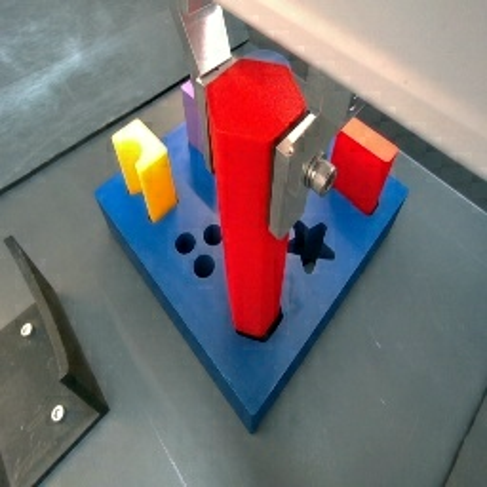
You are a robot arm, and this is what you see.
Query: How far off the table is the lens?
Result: Approx. 269 millimetres
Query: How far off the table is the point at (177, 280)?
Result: Approx. 50 millimetres
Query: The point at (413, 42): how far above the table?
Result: Approx. 237 millimetres
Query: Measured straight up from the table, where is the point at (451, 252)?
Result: Approx. 0 millimetres
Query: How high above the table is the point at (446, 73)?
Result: Approx. 235 millimetres
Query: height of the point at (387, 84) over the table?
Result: Approx. 229 millimetres
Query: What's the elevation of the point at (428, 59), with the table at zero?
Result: Approx. 236 millimetres
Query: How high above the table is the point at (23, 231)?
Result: Approx. 0 millimetres
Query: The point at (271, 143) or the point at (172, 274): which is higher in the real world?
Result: The point at (271, 143)
